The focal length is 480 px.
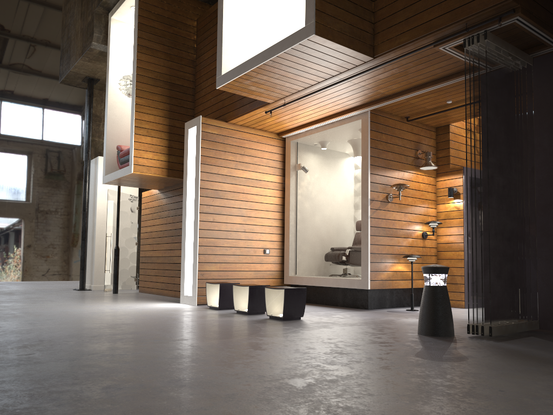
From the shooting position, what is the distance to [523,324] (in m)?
4.87

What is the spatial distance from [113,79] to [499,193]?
7.85 m

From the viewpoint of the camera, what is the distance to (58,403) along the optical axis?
2.28 meters

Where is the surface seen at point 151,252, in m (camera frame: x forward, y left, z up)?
(10.34, 2.70, -0.45)

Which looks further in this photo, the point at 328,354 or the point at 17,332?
the point at 17,332

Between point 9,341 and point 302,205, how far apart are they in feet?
18.7

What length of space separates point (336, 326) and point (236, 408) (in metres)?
3.14

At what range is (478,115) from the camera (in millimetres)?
4781

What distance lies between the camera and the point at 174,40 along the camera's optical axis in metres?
8.90

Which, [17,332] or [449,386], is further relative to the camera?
[17,332]

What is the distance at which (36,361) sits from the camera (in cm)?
323

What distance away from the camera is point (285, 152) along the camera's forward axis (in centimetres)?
887

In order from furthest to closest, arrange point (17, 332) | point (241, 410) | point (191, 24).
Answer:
point (191, 24)
point (17, 332)
point (241, 410)

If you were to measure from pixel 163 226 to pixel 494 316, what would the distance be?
22.9ft

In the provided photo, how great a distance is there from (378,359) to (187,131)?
582 centimetres

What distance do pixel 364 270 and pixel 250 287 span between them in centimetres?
186

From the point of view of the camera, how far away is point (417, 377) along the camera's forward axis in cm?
292

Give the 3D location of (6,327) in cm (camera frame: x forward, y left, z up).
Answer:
(484, 274, -97)

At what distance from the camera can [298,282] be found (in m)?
8.33

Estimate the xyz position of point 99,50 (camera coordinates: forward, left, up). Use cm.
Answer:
(999, 369, 377)

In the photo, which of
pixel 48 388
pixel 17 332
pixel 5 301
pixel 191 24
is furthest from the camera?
pixel 191 24

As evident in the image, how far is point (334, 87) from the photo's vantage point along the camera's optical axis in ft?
21.2

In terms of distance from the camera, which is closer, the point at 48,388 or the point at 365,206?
the point at 48,388
